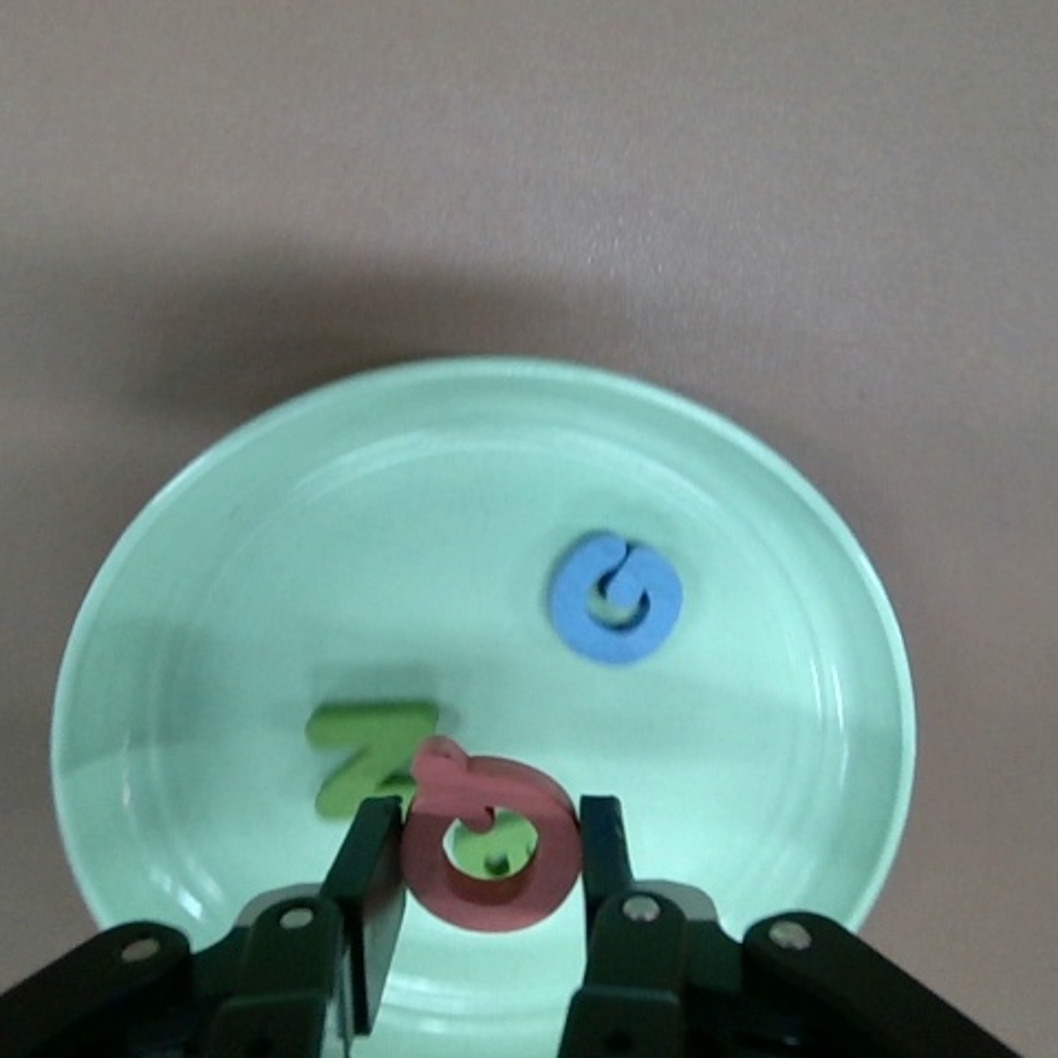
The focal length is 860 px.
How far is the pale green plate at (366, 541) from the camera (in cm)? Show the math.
True size ≈ 18.2 cm
Edges: (67, 656), (900, 642)
Size in the image = sqrt((900 - 67)^2 + (656 - 642)^2) = 833 px
Depth = focal length * true size / size in the image = 860 * 18.2 / 833 = 18.8 cm
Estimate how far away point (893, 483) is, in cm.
20.7
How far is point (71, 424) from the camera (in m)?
0.194
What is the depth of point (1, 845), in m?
0.220
